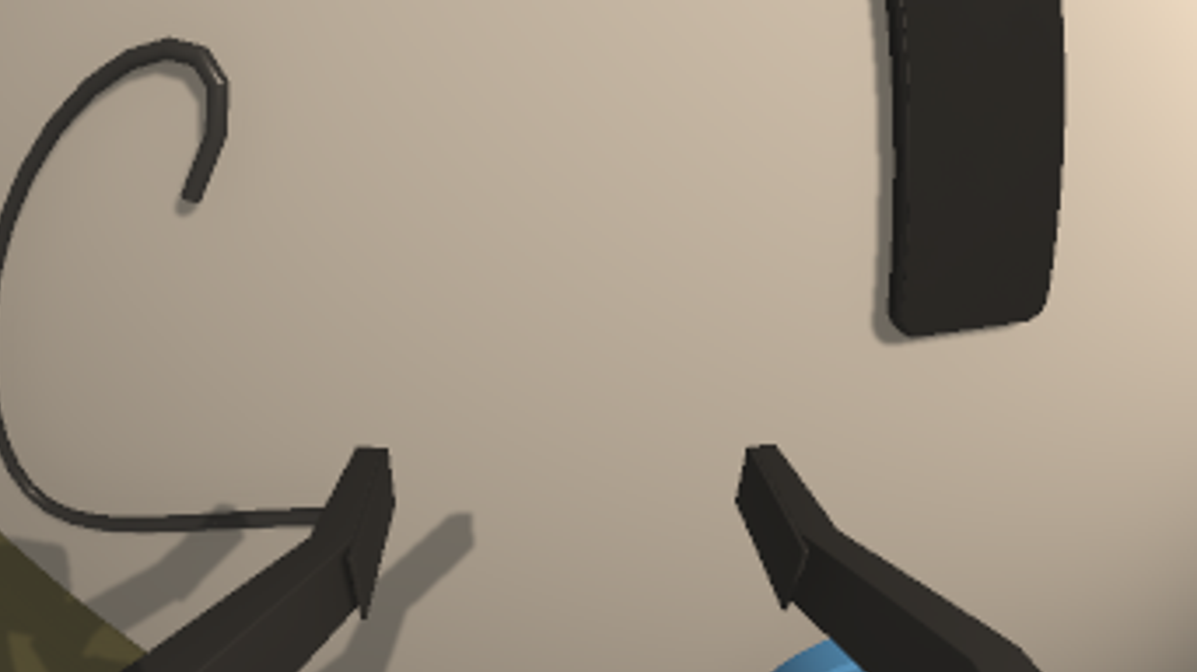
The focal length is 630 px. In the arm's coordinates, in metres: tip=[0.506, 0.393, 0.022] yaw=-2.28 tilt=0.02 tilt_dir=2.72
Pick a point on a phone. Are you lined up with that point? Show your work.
Phone: at (971, 96)
Spot straight below the gripper: (550, 329)
Error right in the image: about 0.125 m
Error up in the image: about 0.083 m
Image right, in the arm's axes = (cos(yaw), sin(yaw)) = (cos(-2.28), sin(-2.28)) = (-0.651, -0.759)
Image up, in the arm's axes = (-sin(yaw), cos(yaw)) = (0.759, -0.651)
Move = error right * image right + error up * image up = 0.125 * (-0.651, -0.759) + 0.083 * (0.759, -0.651) = (-0.018, -0.149) m
Goal = tip + move = (0.506, 0.393) + (-0.018, -0.149) = (0.488, 0.244) m
Distance to move = sqrt((-0.018)^2 + (-0.149)^2) = 0.150 m
Lined up (within 0.02 m)? 0.150 >= 0.02, so no
